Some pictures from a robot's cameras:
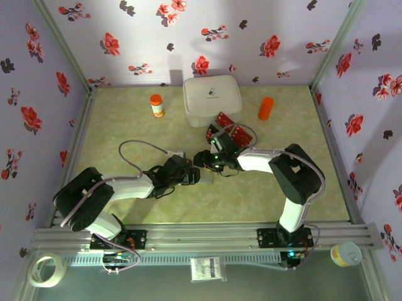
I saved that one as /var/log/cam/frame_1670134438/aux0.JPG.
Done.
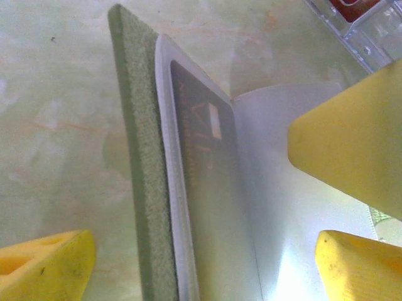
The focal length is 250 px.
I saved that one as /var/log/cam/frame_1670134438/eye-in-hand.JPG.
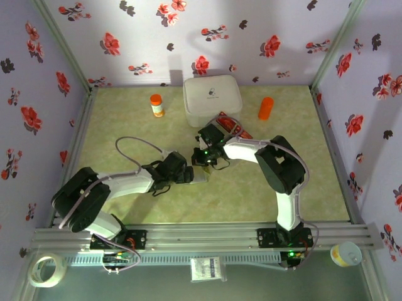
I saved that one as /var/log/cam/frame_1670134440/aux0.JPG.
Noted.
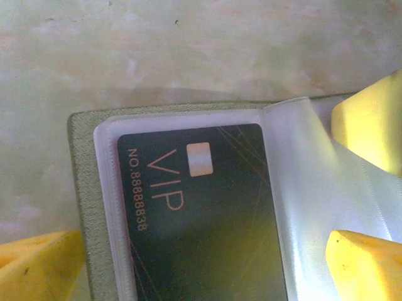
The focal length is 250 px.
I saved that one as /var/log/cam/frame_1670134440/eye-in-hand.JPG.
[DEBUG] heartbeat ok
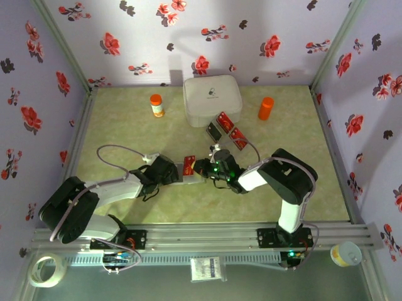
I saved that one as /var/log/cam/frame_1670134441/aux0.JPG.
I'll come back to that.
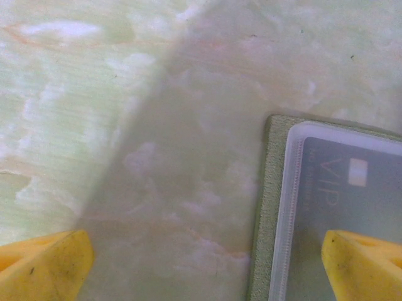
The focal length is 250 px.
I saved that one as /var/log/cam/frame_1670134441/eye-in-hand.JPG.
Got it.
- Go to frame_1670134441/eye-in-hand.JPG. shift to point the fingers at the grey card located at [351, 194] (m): right: 0.064, up: 0.003
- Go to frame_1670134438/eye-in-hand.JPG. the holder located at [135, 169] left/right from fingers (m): left: 0.015
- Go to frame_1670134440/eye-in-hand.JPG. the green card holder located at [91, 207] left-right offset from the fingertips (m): left: 0.037
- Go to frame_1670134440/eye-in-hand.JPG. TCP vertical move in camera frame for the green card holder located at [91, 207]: up
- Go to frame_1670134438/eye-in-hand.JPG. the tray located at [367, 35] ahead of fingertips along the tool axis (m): 0.118
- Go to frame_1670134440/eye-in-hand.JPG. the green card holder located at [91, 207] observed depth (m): 0.081
